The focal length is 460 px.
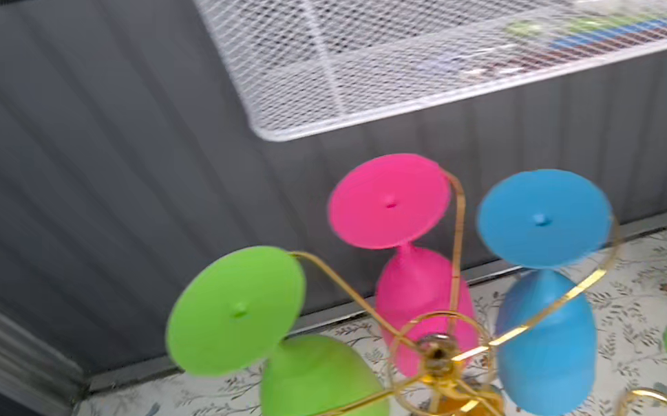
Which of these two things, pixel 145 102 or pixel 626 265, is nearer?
pixel 145 102

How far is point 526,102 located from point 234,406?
0.499 metres

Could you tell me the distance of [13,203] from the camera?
0.553 m

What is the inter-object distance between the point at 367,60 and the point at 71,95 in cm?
28.7

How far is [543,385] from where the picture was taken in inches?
11.88

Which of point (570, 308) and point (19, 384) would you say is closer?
point (570, 308)

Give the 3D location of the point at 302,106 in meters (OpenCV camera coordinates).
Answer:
(-0.017, -0.064, 0.338)

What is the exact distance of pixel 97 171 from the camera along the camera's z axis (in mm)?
532

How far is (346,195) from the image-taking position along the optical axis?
30.5 centimetres

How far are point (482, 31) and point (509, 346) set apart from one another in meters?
0.216

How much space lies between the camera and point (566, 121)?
0.509 metres

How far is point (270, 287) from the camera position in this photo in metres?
0.275

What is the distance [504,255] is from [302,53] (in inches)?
6.88

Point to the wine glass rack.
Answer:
[437, 350]

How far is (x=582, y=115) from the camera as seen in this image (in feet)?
1.651

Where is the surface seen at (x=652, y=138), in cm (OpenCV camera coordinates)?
(41.4, -8.8, 52.6)

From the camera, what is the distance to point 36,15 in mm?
436

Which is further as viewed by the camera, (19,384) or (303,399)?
(19,384)
